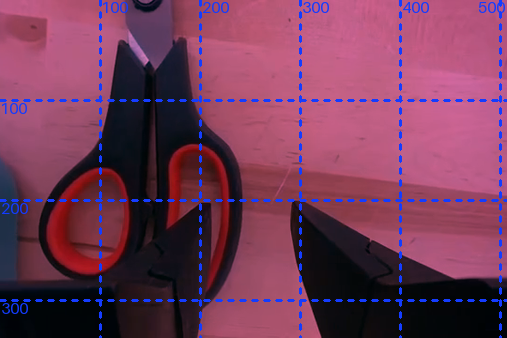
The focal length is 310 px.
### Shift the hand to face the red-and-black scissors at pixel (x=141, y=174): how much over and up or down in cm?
left: 4.2 and up: 1.4

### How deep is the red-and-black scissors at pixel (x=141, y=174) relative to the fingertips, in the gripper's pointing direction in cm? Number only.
0.7

